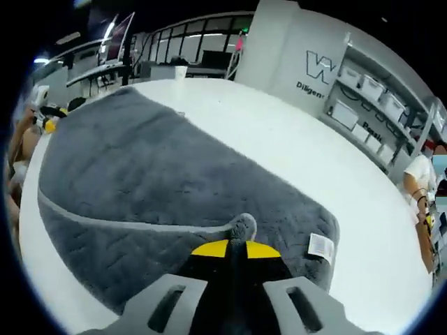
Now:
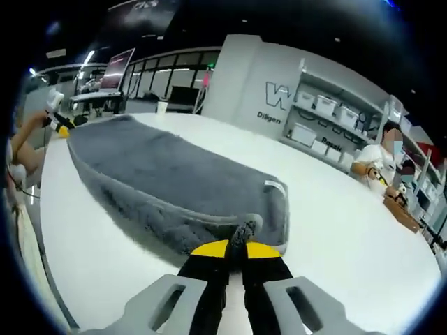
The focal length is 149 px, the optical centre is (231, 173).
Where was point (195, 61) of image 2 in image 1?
[226, 25]
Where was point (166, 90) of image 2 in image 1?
[197, 55]
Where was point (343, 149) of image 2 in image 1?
[383, 139]
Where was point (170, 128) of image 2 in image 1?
[177, 102]
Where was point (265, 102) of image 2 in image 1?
[306, 72]
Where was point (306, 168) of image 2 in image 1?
[356, 173]
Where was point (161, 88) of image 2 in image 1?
[191, 53]
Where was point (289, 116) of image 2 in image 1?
[331, 92]
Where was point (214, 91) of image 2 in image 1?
[248, 56]
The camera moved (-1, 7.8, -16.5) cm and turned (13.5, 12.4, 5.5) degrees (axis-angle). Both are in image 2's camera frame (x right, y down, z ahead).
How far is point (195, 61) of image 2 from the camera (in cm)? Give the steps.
In image 1: (226, 25)
Lens distortion: too large to triangulate
Depth by eye ≈ 311.7 cm
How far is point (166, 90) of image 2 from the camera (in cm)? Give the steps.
In image 1: (197, 55)
Lens distortion: too large to triangulate
Depth by eye ≈ 369.0 cm
